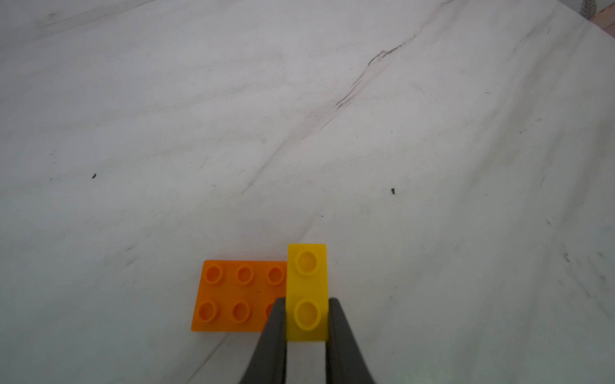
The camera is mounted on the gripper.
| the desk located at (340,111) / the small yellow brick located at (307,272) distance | 0.144 m |
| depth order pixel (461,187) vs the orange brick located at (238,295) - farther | pixel (461,187) |
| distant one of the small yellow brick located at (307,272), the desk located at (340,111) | the desk |
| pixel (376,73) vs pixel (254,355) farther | pixel (376,73) |
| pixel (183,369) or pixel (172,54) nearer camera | pixel (183,369) |
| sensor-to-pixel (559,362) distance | 0.126 m |
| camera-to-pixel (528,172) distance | 0.179 m |
